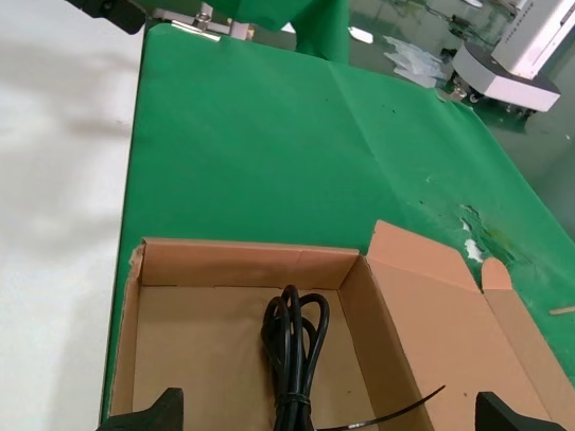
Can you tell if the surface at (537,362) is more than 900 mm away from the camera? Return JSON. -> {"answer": false}
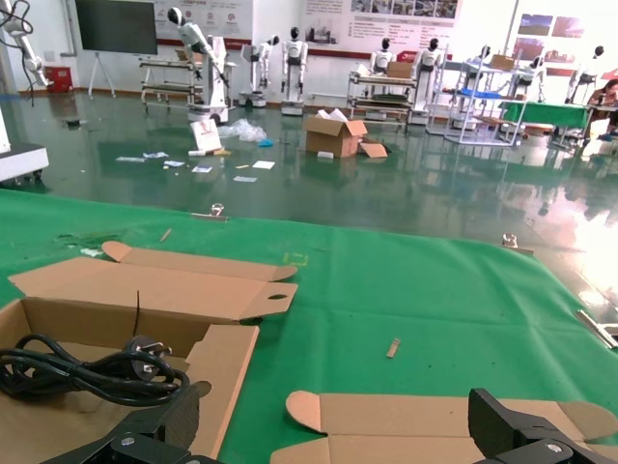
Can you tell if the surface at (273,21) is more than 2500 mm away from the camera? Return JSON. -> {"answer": true}
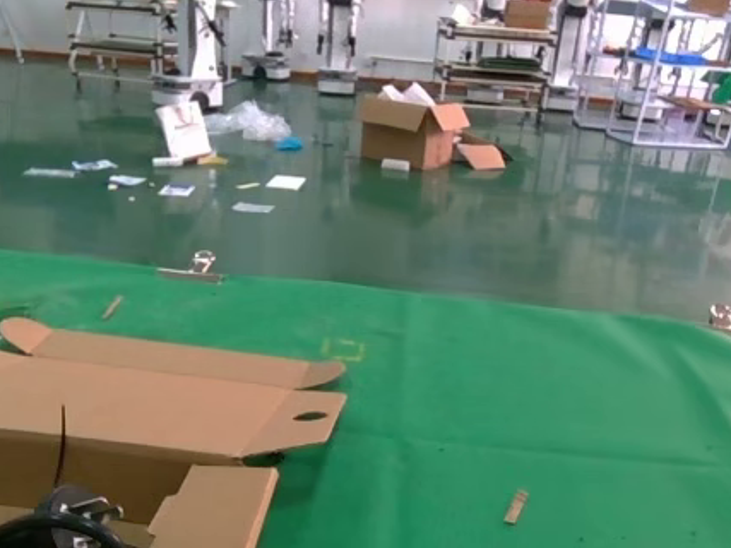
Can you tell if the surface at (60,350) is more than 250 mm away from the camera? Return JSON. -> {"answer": true}
